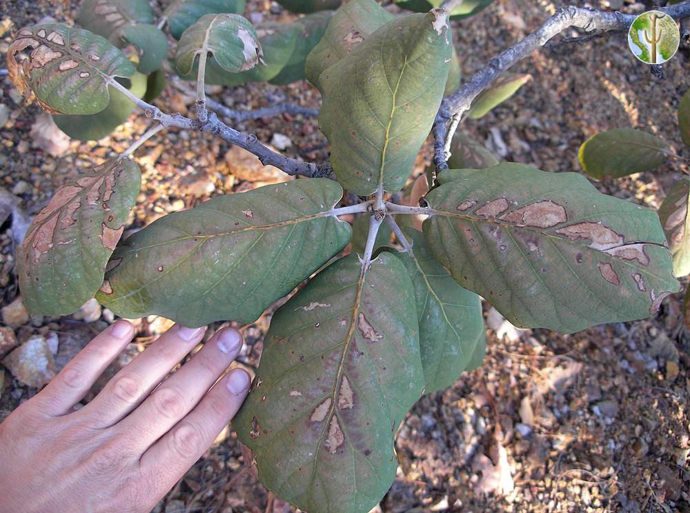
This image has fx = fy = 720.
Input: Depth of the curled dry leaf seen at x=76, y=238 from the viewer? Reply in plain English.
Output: 34.4 centimetres or so.
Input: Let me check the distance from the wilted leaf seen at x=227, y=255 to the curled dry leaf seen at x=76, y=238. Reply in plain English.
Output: roughly 7.2 centimetres
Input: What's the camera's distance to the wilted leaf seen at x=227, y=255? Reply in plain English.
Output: It's roughly 34.6 centimetres from the lens.
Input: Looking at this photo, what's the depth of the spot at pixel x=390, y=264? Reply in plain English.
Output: That's 36.2 centimetres.
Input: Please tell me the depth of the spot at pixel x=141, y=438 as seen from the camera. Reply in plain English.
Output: I'd say 41.1 centimetres.
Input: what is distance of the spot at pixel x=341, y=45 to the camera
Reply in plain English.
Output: The spot at pixel x=341, y=45 sits about 41.2 centimetres away.
